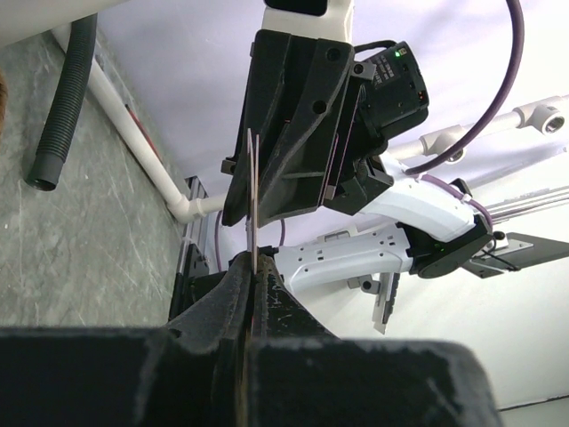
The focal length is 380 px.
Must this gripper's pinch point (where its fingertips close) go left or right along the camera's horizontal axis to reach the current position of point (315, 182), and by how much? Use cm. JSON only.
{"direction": "right", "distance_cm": 3.0}

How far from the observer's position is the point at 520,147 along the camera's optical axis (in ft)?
3.087

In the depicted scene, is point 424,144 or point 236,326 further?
point 424,144

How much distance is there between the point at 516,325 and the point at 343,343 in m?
1.589

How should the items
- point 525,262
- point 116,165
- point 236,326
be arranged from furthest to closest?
point 525,262 → point 116,165 → point 236,326

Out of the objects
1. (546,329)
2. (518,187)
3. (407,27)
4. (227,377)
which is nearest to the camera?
(227,377)

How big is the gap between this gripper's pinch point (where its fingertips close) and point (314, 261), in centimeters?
42.3

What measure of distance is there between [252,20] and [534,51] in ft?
1.748

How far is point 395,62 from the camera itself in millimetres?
298

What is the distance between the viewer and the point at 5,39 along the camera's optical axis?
0.247 meters

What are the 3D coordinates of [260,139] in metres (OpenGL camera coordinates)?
(-0.013, 0.039, -0.205)

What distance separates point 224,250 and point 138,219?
1.088ft

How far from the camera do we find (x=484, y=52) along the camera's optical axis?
0.722 m

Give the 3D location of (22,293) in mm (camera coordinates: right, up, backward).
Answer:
(-207, -63, -295)

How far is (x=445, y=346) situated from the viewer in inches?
1.34

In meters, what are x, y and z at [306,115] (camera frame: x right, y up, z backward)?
(0.012, 0.053, -0.210)

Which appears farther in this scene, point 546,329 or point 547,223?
point 546,329

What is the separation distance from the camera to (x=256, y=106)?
0.696 feet

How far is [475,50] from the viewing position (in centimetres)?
71.6

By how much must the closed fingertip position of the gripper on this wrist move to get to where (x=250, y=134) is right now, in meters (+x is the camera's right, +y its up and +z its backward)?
(-0.006, 0.057, -0.038)

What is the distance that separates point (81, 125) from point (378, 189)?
0.344 meters

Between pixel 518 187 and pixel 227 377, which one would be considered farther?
pixel 518 187

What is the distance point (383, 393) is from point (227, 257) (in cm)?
80.8

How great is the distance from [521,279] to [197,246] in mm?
1034

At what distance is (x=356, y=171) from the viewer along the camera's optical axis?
354 millimetres

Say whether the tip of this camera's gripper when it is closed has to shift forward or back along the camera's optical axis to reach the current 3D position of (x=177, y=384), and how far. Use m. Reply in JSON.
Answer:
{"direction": "back", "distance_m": 0.109}

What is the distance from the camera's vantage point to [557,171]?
101.0cm
